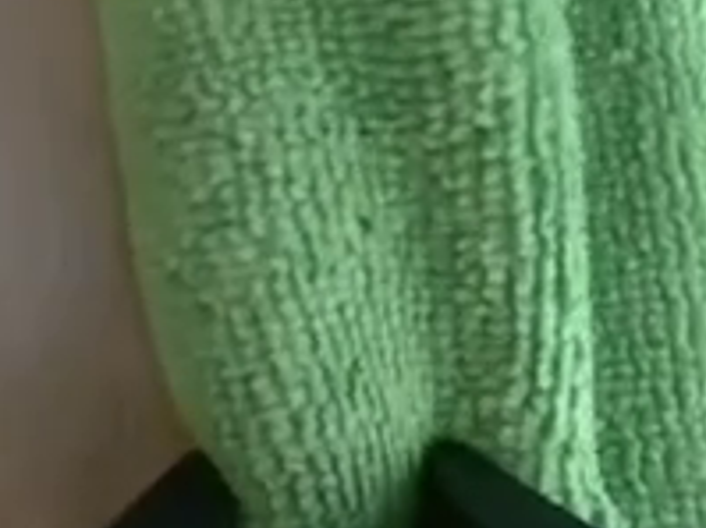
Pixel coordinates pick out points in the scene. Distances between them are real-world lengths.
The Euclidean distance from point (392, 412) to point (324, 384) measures 0.7 cm.
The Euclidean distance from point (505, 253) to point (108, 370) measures 3.8 cm.
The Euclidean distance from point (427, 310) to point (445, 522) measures 2.0 cm.
